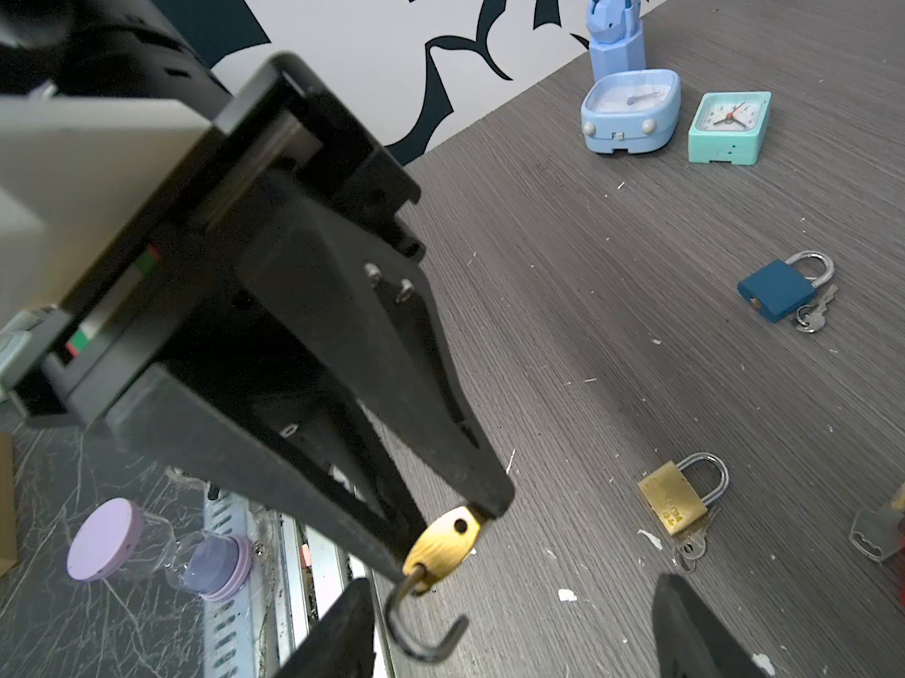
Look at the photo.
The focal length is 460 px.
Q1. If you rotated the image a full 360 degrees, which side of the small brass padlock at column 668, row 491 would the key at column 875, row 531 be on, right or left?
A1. right

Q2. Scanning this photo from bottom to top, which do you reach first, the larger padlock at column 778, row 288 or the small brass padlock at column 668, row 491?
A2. the small brass padlock

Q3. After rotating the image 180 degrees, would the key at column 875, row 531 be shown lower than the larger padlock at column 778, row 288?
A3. no

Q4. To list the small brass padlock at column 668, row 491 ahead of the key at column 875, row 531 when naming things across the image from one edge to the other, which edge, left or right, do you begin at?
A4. left

